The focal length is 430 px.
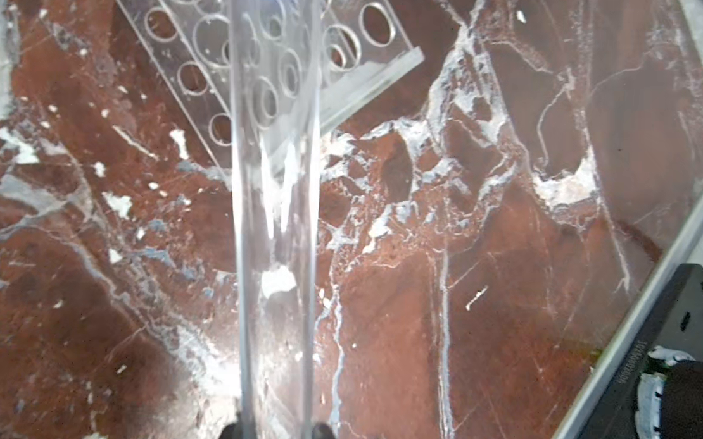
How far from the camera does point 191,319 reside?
5.36 inches

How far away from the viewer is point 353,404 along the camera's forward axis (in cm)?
17.2

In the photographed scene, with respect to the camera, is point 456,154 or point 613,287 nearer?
point 456,154

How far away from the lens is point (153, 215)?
0.13m

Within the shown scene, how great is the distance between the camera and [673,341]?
0.30 meters

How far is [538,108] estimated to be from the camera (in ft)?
0.85

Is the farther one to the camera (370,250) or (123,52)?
(370,250)

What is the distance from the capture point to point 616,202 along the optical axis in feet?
0.98

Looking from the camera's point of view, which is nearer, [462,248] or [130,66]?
[130,66]

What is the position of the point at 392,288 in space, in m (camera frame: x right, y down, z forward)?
(0.015, 0.027, 0.188)

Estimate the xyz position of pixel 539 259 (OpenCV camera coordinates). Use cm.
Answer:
(9.6, 1.9, 24.9)

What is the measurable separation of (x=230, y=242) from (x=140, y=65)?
6.4cm

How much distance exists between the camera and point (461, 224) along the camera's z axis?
216mm

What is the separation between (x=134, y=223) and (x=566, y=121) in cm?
24.8

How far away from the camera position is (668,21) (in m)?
0.36

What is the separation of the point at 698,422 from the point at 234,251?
0.825 ft

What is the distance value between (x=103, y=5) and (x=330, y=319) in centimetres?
13.2

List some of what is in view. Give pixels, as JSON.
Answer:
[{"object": "clear blue-capped tube", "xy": [273, 157]}]
